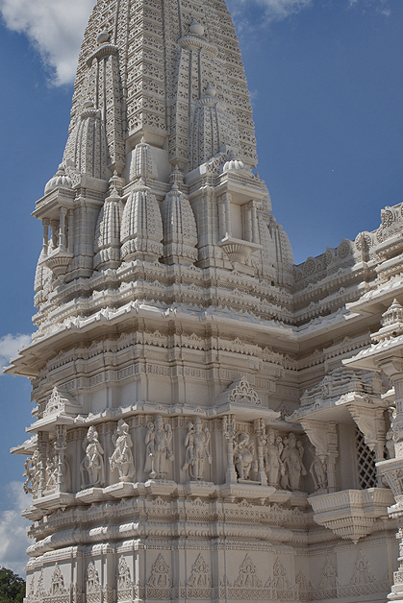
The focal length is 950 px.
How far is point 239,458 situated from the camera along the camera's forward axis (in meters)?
18.9

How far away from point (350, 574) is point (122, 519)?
4524mm

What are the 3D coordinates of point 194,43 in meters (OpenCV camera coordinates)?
(-0.17, -6.33, 22.84)

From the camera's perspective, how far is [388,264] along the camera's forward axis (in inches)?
712

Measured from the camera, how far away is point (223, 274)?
798 inches

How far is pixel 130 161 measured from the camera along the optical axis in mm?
21919

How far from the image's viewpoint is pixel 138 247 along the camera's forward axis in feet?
64.8

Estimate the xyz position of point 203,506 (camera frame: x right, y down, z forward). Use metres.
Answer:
(0.04, 3.90, 18.32)

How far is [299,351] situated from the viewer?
831 inches

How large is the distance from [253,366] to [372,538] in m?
4.24

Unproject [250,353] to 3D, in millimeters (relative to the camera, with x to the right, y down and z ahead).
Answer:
(1044, 1109, 20194)

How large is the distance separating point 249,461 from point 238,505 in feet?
2.89

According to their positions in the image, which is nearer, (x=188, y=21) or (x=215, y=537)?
(x=215, y=537)

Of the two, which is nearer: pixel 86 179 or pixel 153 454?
pixel 153 454

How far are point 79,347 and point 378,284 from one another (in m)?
6.37

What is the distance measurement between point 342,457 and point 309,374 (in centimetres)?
220

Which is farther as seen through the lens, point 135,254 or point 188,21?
point 188,21

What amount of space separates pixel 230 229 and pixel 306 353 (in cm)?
325

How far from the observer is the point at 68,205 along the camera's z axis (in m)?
21.2

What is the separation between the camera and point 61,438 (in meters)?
19.2

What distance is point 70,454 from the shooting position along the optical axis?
19.4 m
